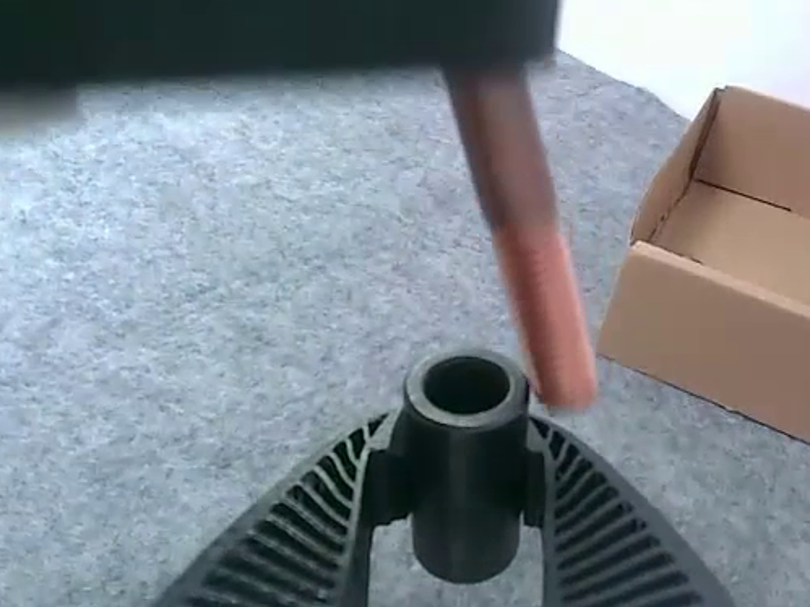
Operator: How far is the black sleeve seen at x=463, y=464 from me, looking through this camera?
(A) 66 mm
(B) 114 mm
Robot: B
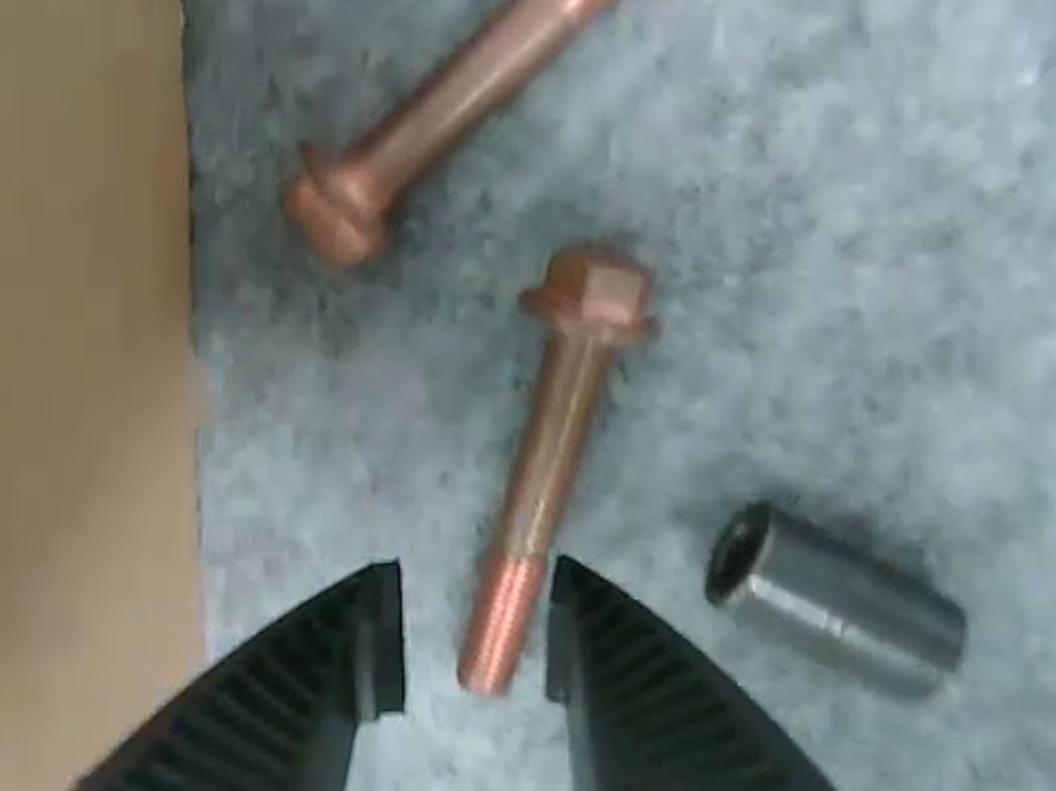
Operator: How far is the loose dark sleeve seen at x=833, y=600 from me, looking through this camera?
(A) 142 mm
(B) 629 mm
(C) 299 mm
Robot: A
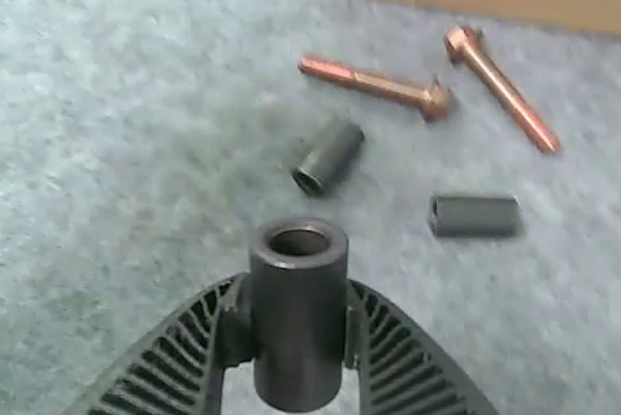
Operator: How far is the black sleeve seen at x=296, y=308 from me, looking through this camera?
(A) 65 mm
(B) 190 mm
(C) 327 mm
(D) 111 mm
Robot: D
